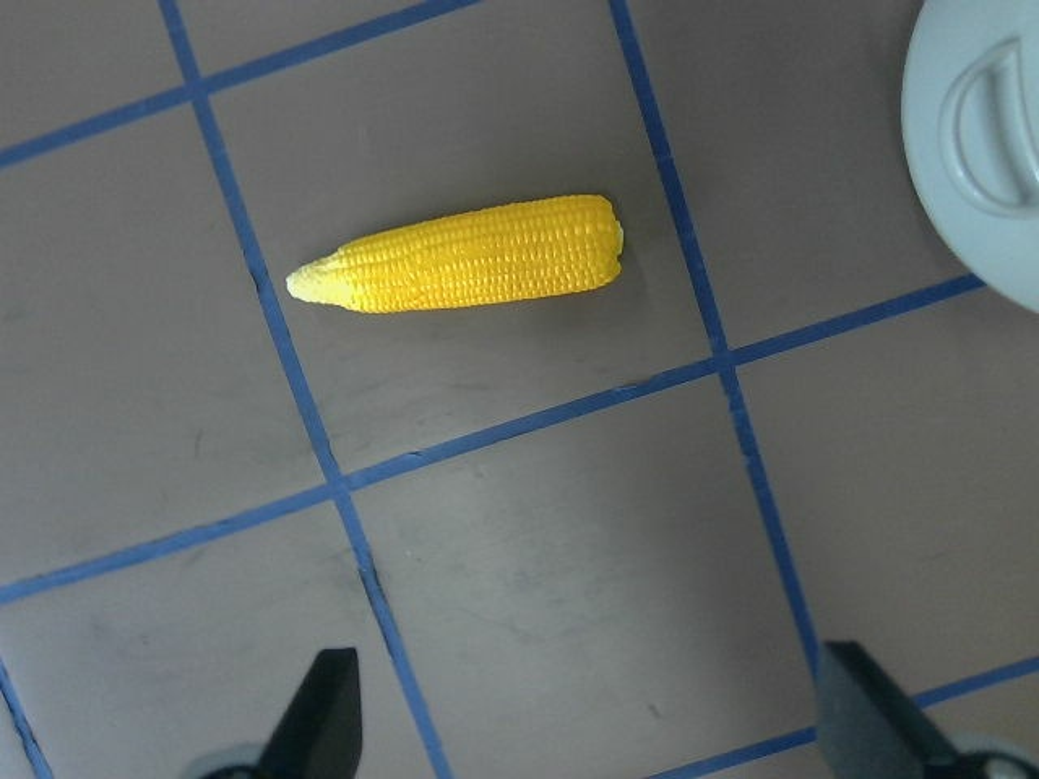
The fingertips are 28 cm off the table.
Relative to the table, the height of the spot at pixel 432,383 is 0 cm.
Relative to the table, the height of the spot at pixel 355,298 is 3 cm.
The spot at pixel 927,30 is 5 cm above the table.
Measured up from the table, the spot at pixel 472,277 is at 4 cm.
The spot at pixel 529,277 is 4 cm above the table.
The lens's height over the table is 43 cm.
